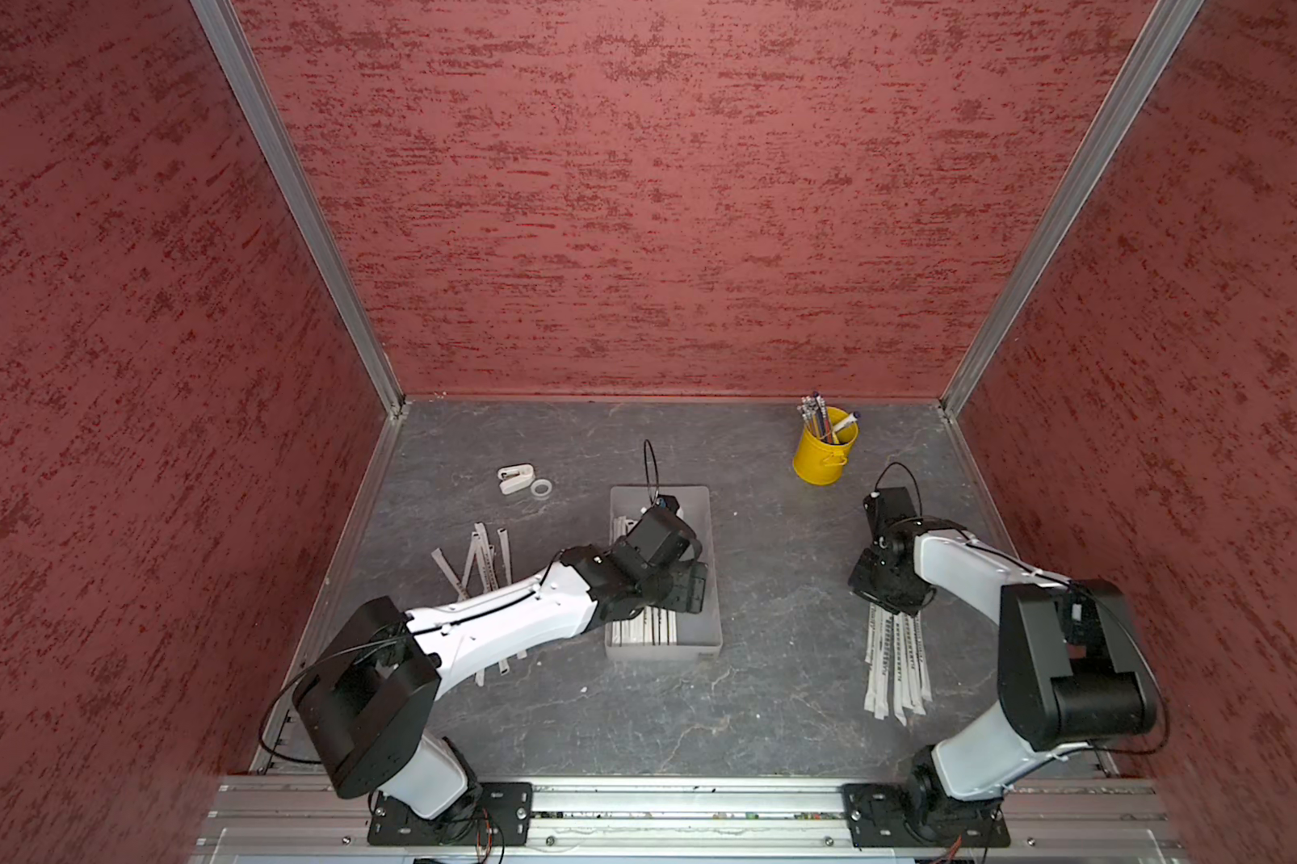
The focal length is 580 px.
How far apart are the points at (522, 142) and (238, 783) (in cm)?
98.7
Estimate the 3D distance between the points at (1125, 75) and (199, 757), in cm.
150.2
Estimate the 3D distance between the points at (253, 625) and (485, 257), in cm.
67.0
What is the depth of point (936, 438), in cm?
119.0
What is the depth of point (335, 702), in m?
0.457
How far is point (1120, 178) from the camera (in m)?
0.839
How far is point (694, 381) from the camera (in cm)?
123.6
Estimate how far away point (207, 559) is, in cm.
74.7
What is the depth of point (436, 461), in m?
1.131
